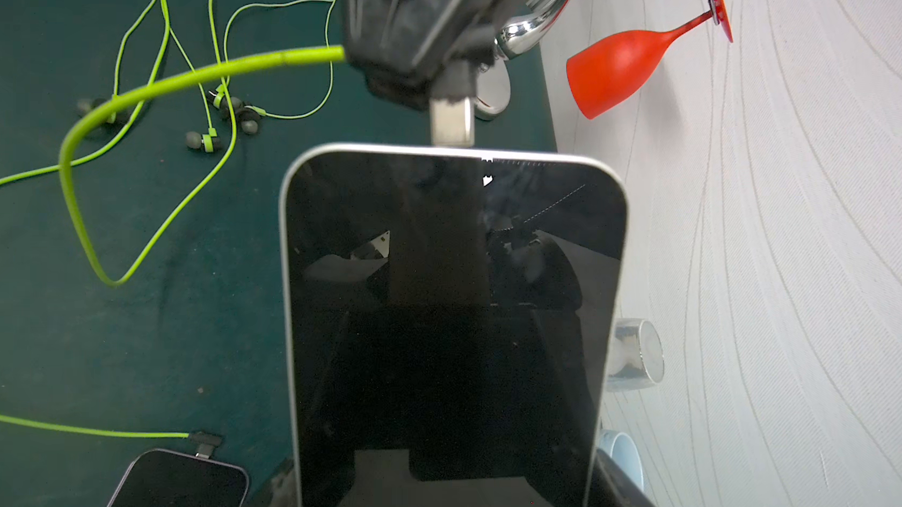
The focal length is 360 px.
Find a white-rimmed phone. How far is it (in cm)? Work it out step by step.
Pixel: (451, 256)
Edges: (289, 371), (603, 371)
Size in the image = 603 - 289 = 314 px
Real size: about 7.1 cm
Depth = focal length * real size / size in the image = 360 * 7.1 / 314 = 8.1 cm
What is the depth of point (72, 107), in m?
0.247
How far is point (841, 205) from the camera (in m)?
0.412
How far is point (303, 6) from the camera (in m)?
0.407
